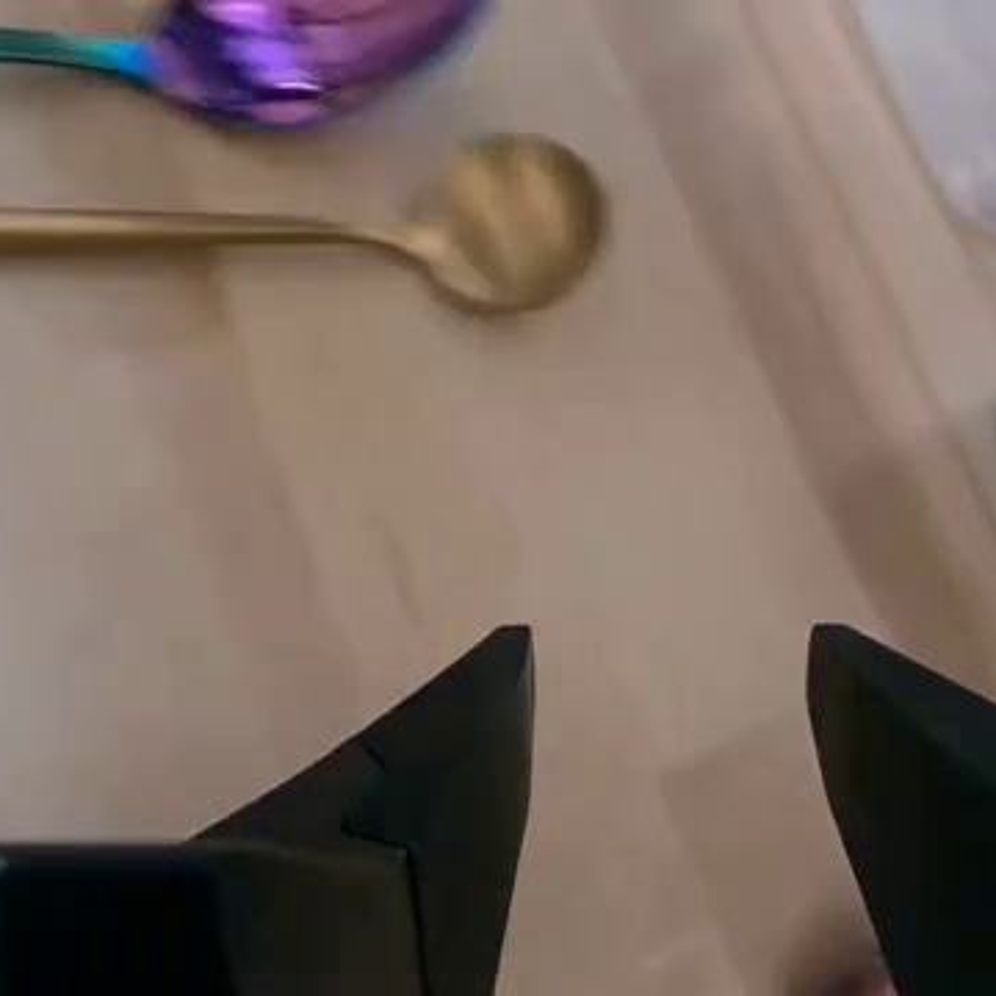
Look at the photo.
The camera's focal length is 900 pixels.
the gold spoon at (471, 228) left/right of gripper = Left
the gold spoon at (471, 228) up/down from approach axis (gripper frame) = Up by 4.4 centimeters
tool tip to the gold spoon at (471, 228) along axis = 8.6 centimeters
